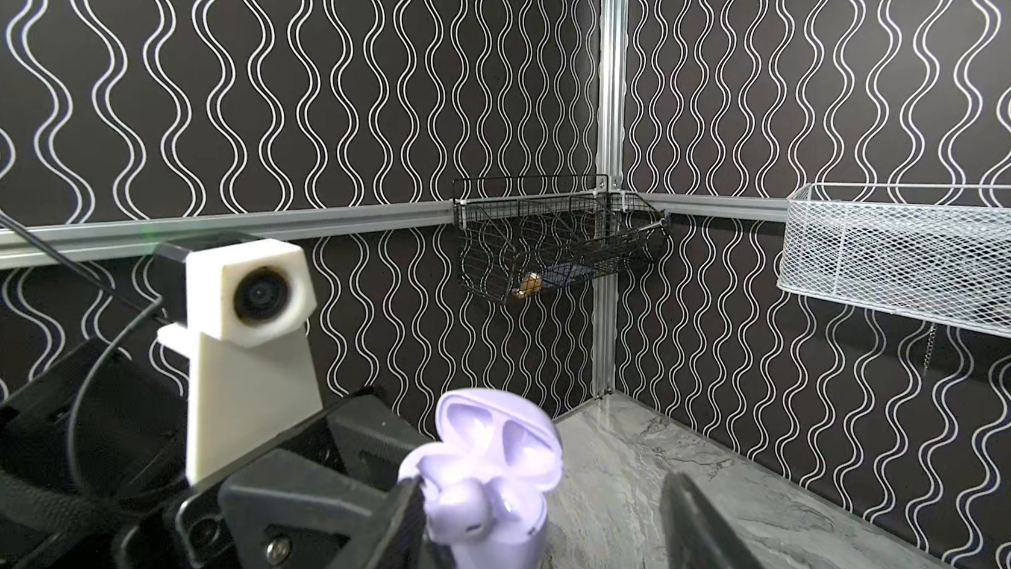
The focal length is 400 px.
The width of the pale lavender charging case is 5 cm.
The estimated depth of the lavender earbud from the camera is 11 cm.
